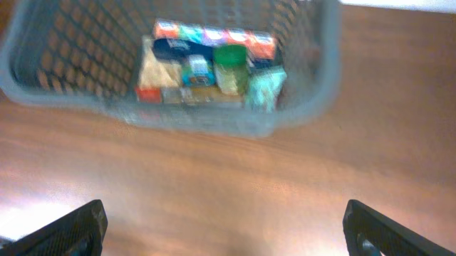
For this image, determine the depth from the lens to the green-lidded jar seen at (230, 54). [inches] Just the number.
17.4
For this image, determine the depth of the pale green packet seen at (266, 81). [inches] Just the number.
18.6
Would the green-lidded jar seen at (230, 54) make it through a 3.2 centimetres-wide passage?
no
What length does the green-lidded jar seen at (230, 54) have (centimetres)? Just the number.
9.9
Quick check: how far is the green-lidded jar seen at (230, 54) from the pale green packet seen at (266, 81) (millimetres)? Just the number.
93
